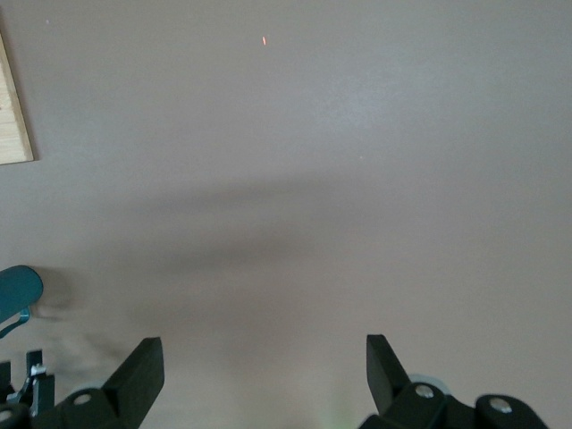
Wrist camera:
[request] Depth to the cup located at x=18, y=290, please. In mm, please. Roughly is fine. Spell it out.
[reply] Five hundred eighty-two millimetres
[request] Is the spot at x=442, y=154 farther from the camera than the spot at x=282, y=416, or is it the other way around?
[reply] The spot at x=282, y=416
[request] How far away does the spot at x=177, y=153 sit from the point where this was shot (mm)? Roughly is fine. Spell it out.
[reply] Five hundred sixty-two millimetres
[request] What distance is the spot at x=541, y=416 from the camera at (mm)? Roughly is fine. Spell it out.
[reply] Six hundred nineteen millimetres
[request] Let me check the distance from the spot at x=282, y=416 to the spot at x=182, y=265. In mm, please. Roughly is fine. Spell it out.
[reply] Three hundred forty-seven millimetres
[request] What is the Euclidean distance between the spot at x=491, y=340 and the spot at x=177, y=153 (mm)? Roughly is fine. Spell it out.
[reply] Six hundred twenty-one millimetres
